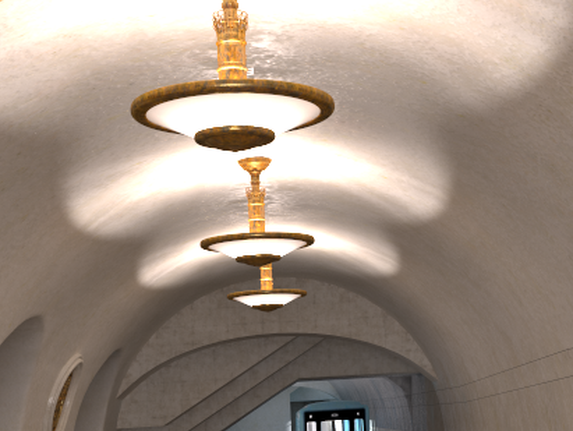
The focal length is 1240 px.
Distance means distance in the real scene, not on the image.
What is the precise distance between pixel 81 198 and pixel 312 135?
1.97m

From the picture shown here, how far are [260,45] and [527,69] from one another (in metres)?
1.80

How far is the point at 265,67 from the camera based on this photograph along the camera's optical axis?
8215mm

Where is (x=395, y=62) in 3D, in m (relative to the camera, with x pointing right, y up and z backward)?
(0.68, 0.95, -7.67)

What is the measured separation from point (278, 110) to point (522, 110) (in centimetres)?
204

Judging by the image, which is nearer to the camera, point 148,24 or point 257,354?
point 148,24

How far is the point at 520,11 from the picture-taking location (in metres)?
6.07

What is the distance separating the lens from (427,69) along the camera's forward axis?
757 cm

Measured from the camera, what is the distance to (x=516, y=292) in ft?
37.8

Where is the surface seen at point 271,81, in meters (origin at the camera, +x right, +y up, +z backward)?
(-0.07, 0.62, -5.80)

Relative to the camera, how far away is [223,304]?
20501 mm

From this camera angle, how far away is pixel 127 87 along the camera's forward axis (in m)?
8.15

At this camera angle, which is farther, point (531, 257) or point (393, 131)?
point (531, 257)

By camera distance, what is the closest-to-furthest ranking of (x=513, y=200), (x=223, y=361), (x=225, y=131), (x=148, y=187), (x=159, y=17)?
1. (x=225, y=131)
2. (x=159, y=17)
3. (x=513, y=200)
4. (x=148, y=187)
5. (x=223, y=361)

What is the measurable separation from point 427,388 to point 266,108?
18.2 meters

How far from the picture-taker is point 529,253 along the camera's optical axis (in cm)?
1015

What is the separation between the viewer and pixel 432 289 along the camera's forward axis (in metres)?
15.3

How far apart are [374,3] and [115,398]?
1442cm

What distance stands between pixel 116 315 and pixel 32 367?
286 centimetres

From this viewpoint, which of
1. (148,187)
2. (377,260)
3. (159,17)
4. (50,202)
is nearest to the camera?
(159,17)

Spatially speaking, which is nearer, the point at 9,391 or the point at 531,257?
the point at 531,257

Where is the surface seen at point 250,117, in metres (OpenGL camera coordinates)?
(-0.17, 0.47, -6.01)

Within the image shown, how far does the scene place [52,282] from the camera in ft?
39.5
